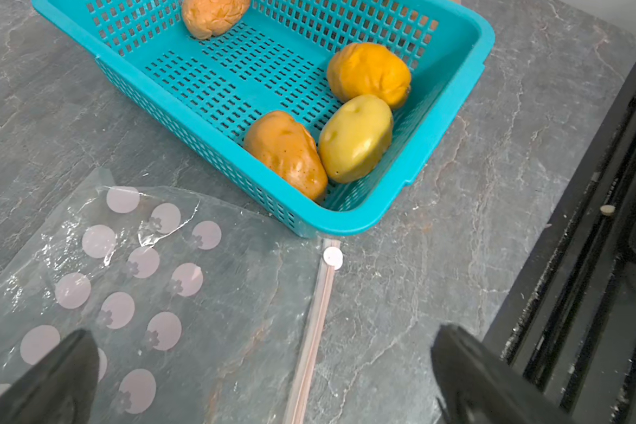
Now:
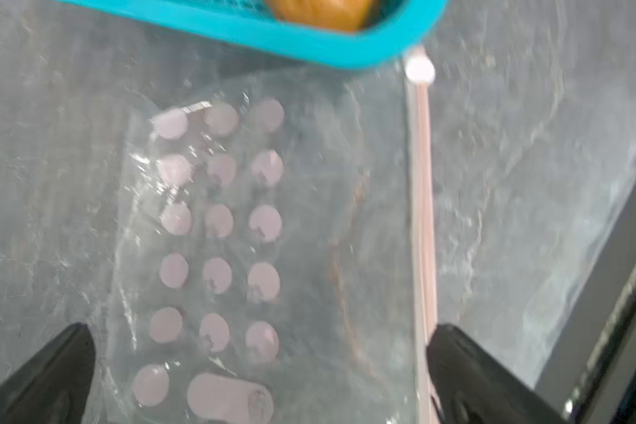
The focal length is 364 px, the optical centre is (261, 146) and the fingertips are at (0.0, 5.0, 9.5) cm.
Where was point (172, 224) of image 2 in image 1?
[64, 293]
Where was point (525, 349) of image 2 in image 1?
out of view
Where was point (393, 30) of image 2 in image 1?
[340, 217]
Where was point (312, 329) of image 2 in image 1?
out of view
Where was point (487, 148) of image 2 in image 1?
[362, 338]
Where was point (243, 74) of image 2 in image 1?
[197, 191]
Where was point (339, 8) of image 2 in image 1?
[299, 185]
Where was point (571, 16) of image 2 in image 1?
[429, 269]
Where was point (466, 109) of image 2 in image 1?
[355, 302]
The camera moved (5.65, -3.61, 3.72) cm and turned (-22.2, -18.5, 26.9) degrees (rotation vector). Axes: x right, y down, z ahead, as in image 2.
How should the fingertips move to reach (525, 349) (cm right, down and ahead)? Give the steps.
In image 1: out of view, so can't triangulate
Depth ≈ 19.2 cm
Right of the camera ≈ 13.9 cm
Down from the camera ≈ 10.1 cm
From the fingertips = (right, down, depth) − fingertips = (13.9, 10.1, 19.2) − (0.0, 5.0, 9.5) = (13.9, 5.1, 9.7) cm
Would the fingertips close on that exact spot? no
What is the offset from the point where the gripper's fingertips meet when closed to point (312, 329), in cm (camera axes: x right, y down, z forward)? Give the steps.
In image 1: out of view, so can't triangulate
Depth ≈ 23.9 cm
Right of the camera ≈ 3.3 cm
Down from the camera ≈ 11.3 cm
From the fingertips = (right, down, depth) − fingertips = (3.3, 11.3, 23.9) − (0.0, 5.0, 9.5) = (3.3, 6.3, 14.4) cm
Would the fingertips close on that exact spot? no
